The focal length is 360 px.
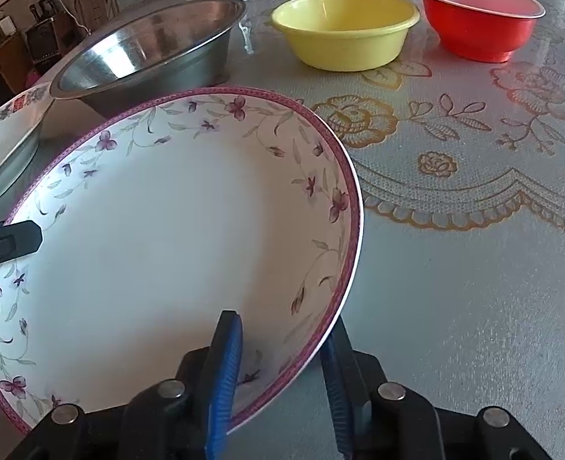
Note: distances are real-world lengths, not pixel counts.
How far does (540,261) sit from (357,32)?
0.172m

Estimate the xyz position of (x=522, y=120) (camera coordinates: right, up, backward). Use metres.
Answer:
(0.157, 0.071, -0.185)

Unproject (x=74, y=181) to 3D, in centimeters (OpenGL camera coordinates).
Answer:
(-13.1, 3.0, -19.5)

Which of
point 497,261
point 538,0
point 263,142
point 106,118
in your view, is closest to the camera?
point 497,261

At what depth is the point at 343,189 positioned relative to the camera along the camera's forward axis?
0.133 m

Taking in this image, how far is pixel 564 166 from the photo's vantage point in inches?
6.20

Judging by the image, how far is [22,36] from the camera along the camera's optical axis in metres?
1.920

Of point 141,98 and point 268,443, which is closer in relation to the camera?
point 268,443

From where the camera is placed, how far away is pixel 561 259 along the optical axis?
0.126 m

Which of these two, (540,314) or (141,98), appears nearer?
(540,314)

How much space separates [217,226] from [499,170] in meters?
0.151

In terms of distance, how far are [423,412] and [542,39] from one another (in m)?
0.389

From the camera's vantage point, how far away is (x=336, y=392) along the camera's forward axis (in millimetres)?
82

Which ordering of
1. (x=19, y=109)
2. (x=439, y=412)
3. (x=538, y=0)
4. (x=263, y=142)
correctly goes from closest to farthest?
(x=439, y=412) < (x=263, y=142) < (x=19, y=109) < (x=538, y=0)

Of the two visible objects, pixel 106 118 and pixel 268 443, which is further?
pixel 106 118

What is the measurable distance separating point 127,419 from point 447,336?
112 millimetres

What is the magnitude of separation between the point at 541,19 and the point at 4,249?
1.815 ft

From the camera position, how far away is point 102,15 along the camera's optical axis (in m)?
1.765

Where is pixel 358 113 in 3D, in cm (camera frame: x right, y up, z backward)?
(4.8, 7.2, -21.0)

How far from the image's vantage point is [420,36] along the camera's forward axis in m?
0.273

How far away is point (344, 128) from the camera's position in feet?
0.666

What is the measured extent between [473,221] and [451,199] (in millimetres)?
16

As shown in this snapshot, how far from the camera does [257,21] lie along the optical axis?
35.1cm
